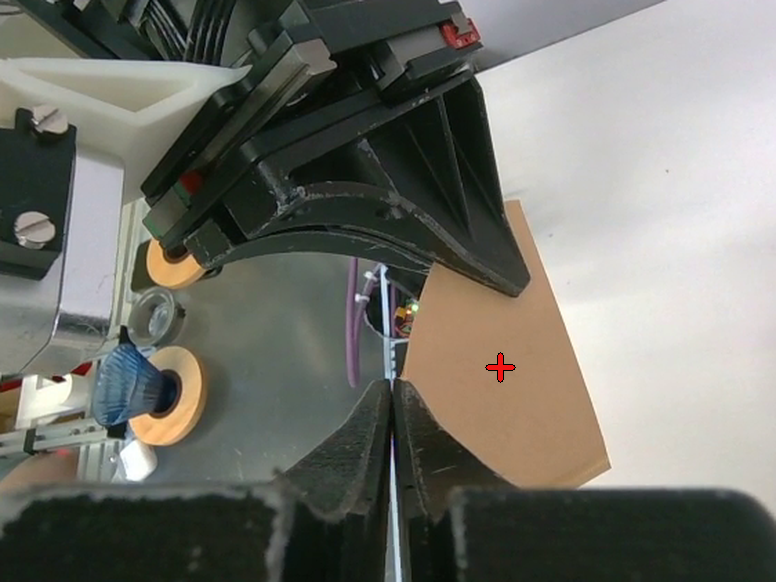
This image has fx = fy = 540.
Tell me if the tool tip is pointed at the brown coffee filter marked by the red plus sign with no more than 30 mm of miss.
No.
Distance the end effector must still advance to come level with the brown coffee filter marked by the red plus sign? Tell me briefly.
Close to 34 mm.
